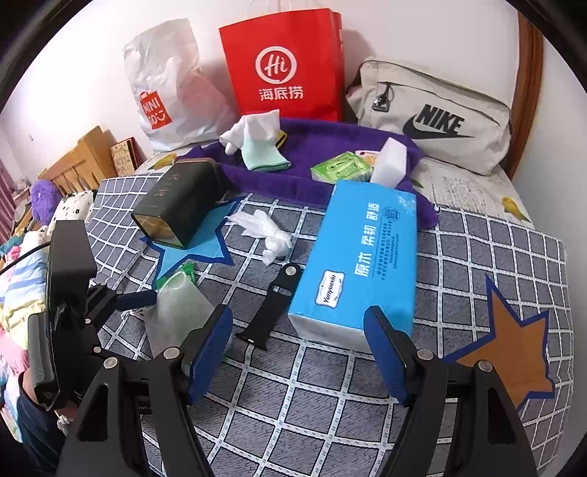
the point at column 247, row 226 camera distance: 258 mm
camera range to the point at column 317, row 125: 395 mm
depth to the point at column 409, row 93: 298 mm
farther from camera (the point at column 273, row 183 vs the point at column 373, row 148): the point at column 373, row 148
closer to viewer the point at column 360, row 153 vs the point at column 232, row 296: the point at column 232, row 296
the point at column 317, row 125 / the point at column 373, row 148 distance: 119 mm
